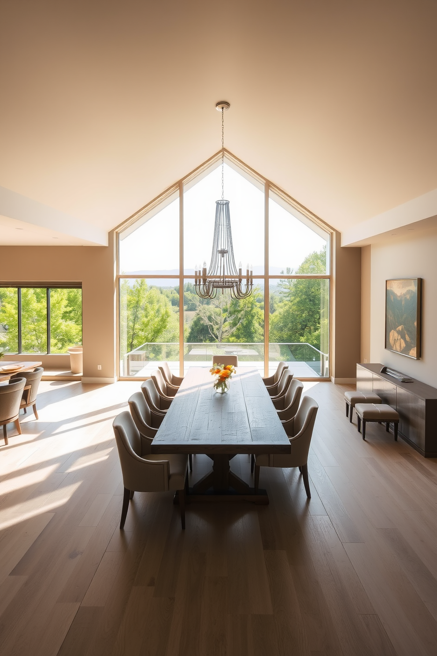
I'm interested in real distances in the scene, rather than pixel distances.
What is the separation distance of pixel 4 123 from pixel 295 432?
4.28 m

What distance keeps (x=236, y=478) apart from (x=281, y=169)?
5.73 metres

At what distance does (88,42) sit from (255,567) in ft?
15.0

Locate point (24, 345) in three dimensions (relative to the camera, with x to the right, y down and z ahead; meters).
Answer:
(-4.62, 0.41, 10.15)

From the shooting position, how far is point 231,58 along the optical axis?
15.4ft

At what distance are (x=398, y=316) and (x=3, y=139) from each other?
5.92m

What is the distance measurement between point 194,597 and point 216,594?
0.15m

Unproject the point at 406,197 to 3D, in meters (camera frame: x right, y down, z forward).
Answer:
(2.47, -1.72, 5.61)

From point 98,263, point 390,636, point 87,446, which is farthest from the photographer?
point 98,263

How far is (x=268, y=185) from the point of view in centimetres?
916

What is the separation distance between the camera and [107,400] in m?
7.77

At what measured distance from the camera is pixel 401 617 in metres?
2.60

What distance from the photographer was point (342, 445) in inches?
219

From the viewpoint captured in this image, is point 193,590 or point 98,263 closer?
point 193,590

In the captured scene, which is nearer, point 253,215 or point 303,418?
point 303,418

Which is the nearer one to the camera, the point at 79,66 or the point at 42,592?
the point at 42,592

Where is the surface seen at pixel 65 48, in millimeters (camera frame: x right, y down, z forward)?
(-1353, -2467, 3768)

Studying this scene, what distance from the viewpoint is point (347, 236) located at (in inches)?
340

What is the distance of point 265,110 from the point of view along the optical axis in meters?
5.75

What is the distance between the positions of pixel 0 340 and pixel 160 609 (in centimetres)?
901

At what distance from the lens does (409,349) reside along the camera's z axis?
6.36 metres

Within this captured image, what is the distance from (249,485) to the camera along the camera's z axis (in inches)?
173

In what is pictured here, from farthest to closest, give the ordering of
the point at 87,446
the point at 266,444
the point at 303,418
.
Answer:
the point at 87,446 > the point at 303,418 > the point at 266,444
